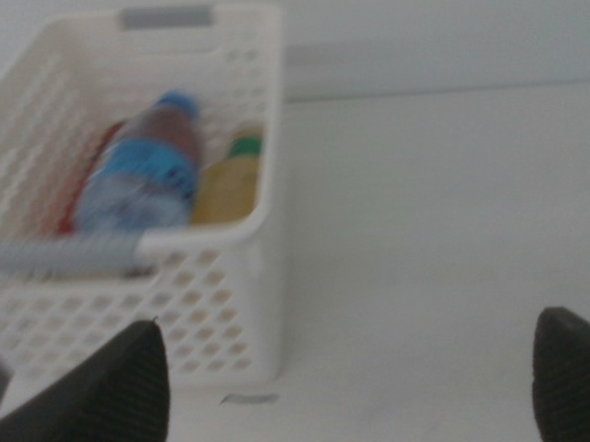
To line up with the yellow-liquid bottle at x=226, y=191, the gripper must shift left.
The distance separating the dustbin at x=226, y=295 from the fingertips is 7.7 inches.
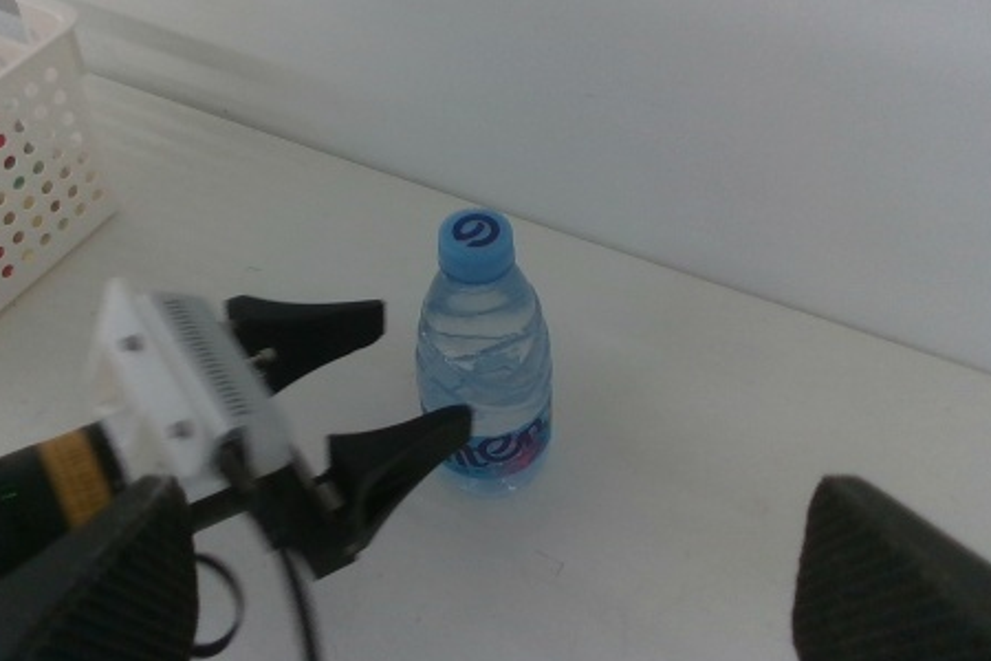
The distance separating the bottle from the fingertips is 12.2 inches.
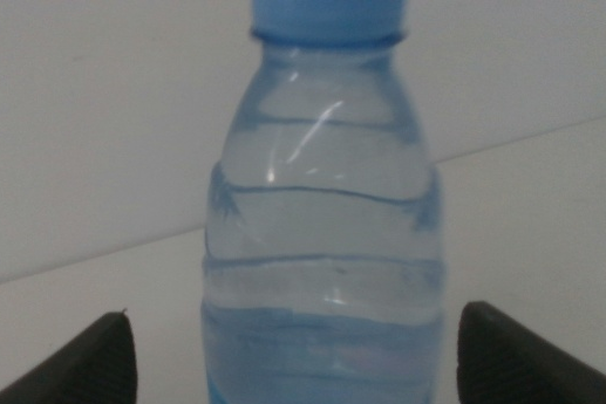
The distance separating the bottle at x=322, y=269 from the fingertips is 8.1 inches.
